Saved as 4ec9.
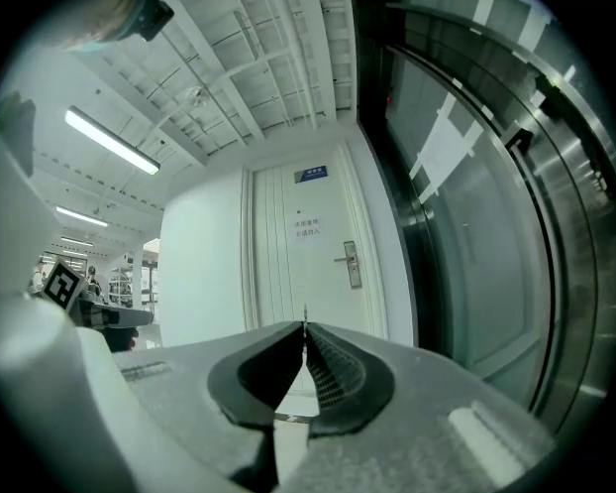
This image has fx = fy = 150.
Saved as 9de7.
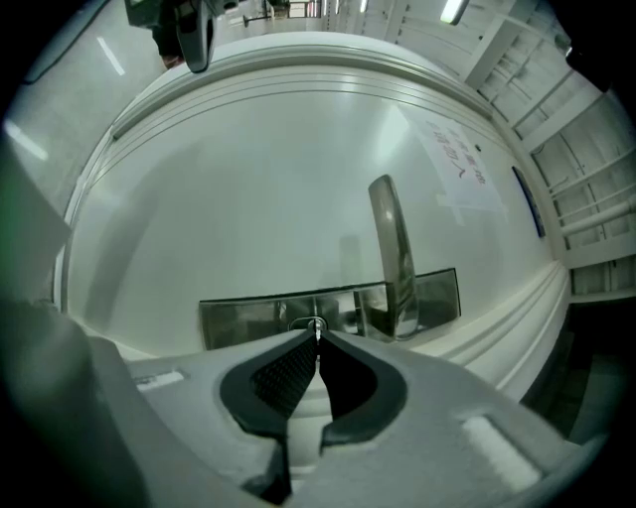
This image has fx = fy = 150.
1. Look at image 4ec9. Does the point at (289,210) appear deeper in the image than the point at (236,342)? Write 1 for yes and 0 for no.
1
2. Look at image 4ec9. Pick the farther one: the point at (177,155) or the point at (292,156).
That's the point at (177,155).
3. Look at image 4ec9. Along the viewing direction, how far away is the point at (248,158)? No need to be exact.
It's 1.4m away.
